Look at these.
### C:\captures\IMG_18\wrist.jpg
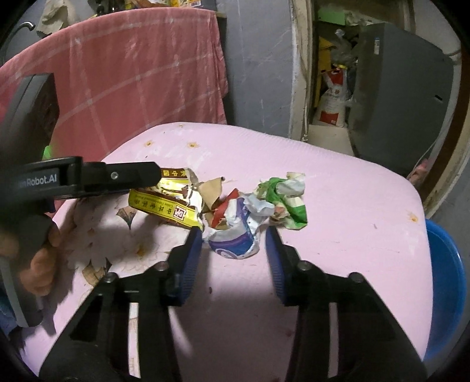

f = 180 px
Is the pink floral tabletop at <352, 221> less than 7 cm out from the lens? no
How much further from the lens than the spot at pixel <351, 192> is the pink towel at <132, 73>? 8.9 cm
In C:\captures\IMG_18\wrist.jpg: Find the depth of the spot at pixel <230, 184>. 17.8 cm
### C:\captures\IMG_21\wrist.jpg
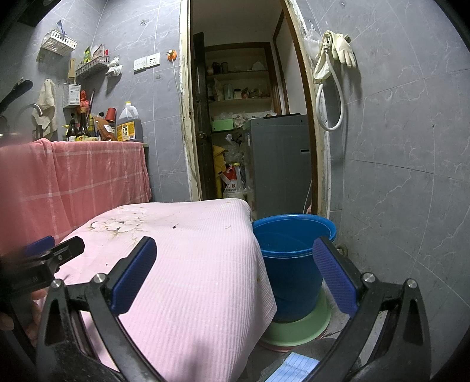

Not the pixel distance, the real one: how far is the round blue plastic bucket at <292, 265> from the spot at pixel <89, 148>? 66.4 cm
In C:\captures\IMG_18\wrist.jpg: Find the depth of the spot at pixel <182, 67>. 33.2 cm
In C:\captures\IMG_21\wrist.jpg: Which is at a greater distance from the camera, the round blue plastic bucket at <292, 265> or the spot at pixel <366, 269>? the spot at pixel <366, 269>
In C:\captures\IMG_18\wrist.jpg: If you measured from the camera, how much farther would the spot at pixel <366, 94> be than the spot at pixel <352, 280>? 64.6 cm
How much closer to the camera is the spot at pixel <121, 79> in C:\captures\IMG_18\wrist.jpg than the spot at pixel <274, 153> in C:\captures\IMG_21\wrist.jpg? 103.0 cm
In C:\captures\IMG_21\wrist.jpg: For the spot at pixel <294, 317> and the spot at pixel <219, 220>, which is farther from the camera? the spot at pixel <294, 317>
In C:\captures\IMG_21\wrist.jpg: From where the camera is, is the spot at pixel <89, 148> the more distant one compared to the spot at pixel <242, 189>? no
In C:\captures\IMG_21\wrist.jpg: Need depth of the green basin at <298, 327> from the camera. 41.0 cm
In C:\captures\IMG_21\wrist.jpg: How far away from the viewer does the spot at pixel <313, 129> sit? 93.0 cm
